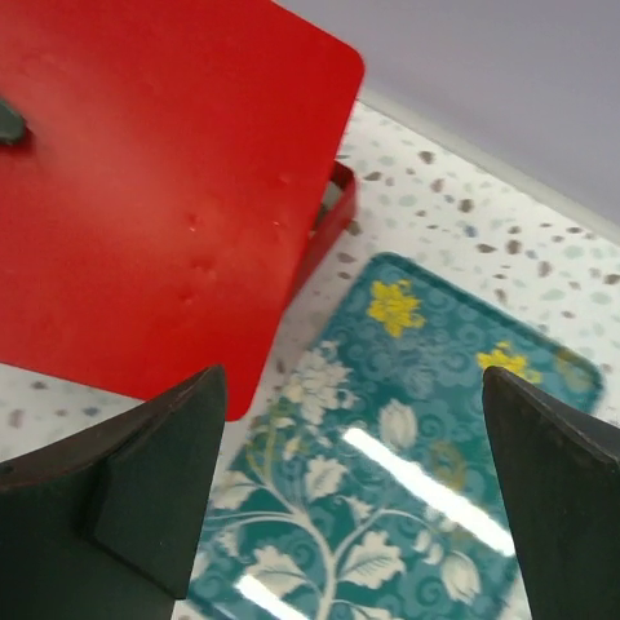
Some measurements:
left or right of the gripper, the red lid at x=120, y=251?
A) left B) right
A) left
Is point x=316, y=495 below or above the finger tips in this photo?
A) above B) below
B) below
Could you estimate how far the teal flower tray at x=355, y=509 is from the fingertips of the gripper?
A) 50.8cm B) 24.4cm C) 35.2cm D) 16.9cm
C) 35.2cm
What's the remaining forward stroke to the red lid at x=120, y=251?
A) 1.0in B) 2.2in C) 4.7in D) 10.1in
C) 4.7in
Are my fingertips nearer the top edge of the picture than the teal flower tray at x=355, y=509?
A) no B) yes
B) yes
